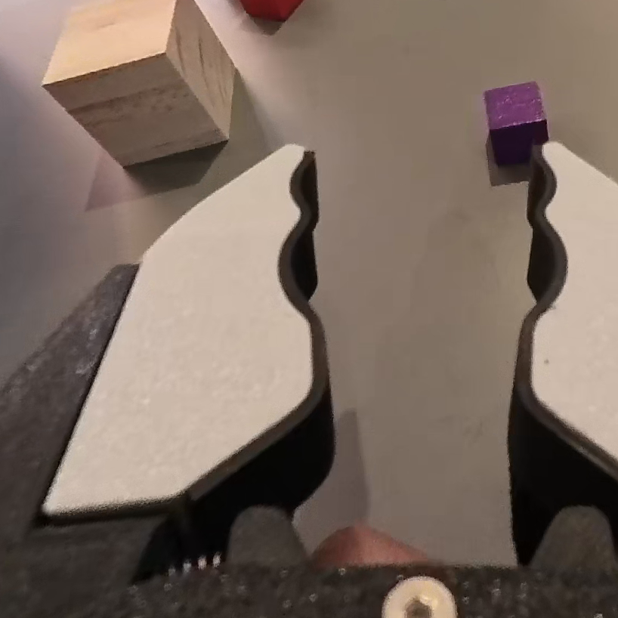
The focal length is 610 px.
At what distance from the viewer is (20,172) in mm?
308

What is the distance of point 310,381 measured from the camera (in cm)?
7.8

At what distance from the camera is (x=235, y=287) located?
0.09 metres

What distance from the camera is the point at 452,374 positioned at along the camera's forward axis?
0.18 m

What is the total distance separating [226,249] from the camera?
9.9 cm

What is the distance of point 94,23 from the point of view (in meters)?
0.26

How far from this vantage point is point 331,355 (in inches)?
8.04

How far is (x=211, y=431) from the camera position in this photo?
0.07 m
